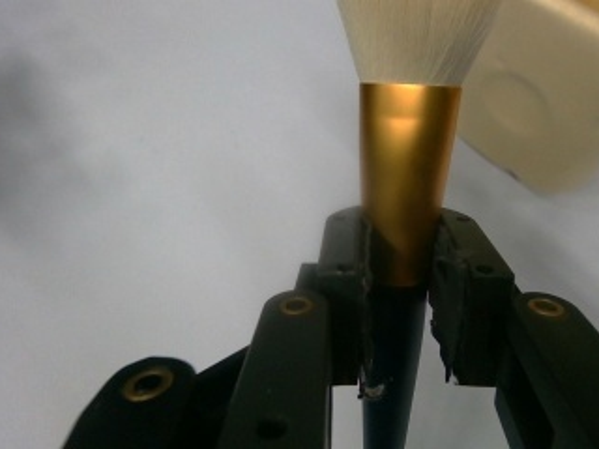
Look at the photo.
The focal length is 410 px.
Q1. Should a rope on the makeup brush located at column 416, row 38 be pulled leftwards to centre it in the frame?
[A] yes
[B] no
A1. A

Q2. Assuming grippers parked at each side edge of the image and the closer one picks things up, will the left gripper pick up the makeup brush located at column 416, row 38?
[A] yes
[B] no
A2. B

